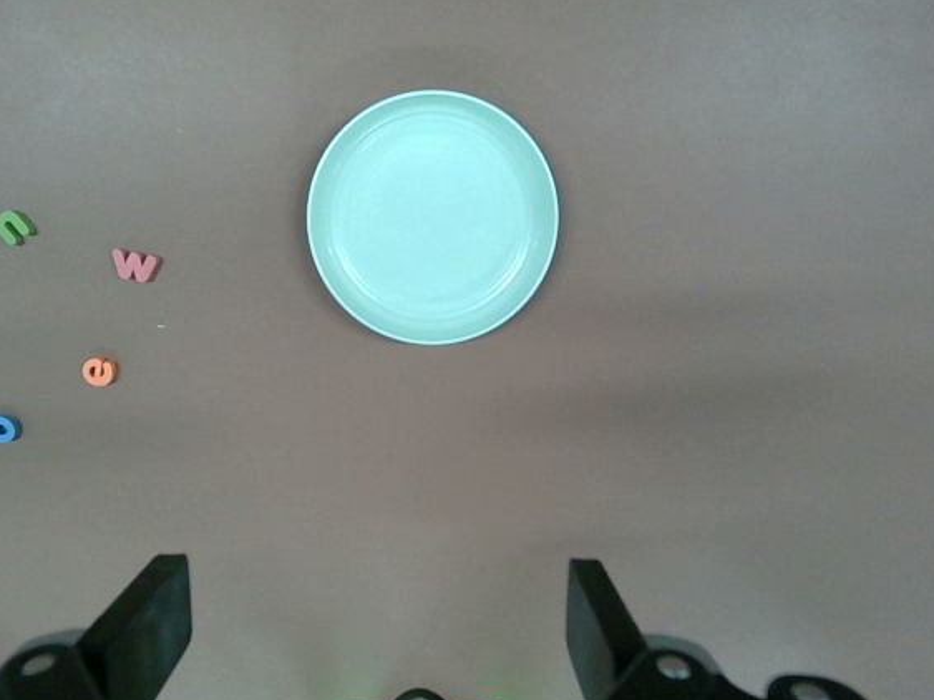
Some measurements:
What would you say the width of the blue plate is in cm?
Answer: 20
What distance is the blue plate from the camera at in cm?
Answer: 52
